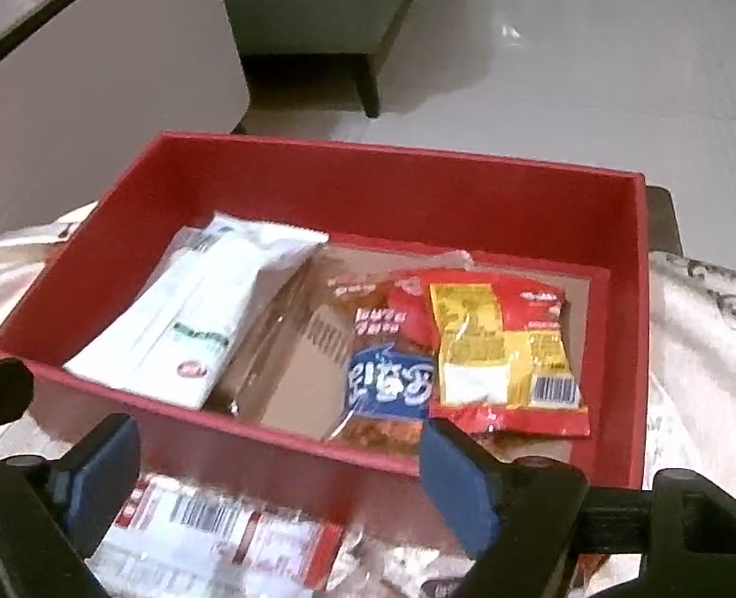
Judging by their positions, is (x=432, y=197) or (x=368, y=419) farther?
(x=432, y=197)

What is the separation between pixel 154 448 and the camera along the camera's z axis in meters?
0.27

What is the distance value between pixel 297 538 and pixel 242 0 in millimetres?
761

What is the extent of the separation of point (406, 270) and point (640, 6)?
1.16 m

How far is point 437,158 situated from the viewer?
13.43 inches

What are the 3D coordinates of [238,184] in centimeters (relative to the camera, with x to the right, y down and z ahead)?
(-7.8, -7.0, 39.3)

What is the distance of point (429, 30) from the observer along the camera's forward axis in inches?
46.34

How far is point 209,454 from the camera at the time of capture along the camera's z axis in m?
0.26

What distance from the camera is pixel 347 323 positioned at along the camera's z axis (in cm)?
35.5

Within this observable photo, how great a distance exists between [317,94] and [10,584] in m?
1.05

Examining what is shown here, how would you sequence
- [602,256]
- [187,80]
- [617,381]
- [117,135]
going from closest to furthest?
[617,381] → [602,256] → [117,135] → [187,80]

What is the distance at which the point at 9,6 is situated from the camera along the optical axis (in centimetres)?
45.6

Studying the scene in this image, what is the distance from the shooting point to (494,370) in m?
0.29

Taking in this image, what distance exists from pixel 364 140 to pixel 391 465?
30.94 inches

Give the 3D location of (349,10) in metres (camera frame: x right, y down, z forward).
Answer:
(-0.017, -0.382, 0.820)

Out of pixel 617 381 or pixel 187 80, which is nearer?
pixel 617 381

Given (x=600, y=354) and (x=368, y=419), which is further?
(x=600, y=354)

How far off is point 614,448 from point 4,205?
457 millimetres

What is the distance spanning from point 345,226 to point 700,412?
22.7 cm

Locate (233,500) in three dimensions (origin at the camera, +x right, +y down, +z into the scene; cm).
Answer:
(-5.7, 8.9, 27.8)

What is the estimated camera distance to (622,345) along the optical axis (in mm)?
280

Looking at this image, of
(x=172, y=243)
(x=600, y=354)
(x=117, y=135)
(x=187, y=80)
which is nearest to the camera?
(x=600, y=354)

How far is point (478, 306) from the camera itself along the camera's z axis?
1.027 feet
